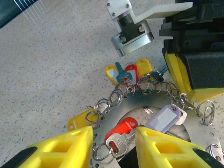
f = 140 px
Please report the distance between the fingertips and the red-tagged key at (121, 126).
A: 8.2 centimetres B: 16.2 centimetres C: 62.8 centimetres D: 31.9 centimetres
A: 8.2 centimetres
